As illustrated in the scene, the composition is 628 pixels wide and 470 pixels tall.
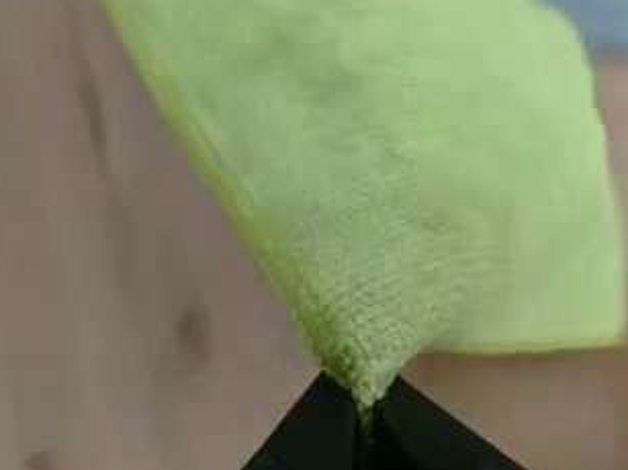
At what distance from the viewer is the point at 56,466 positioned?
14.15 inches

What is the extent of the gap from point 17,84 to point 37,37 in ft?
0.129

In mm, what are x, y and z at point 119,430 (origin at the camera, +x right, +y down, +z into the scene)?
(-109, 109, 361)

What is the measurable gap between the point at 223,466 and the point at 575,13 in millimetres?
329

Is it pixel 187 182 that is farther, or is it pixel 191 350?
pixel 187 182

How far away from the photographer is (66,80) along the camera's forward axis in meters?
0.462

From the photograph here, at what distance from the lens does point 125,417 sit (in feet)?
1.191

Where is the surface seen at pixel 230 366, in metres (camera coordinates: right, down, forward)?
(-0.047, 0.073, 0.363)

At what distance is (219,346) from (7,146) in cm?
21.5

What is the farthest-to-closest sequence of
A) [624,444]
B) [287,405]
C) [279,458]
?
[287,405] → [624,444] → [279,458]

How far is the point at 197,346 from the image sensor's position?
37.1cm

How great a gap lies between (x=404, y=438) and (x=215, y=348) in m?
0.302

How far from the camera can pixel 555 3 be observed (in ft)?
1.347

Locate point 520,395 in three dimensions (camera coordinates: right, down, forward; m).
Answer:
(0.103, 0.081, 0.330)

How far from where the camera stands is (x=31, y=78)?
18.41 inches

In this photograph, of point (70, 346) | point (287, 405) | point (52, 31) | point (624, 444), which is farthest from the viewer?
point (52, 31)

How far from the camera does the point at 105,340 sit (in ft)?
1.256

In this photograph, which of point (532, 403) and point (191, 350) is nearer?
point (532, 403)

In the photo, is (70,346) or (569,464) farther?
(70,346)

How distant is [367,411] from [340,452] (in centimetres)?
1.6

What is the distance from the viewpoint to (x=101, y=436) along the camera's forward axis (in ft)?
1.186

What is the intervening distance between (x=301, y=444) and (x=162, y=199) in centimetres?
35.2

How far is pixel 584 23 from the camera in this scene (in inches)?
15.75
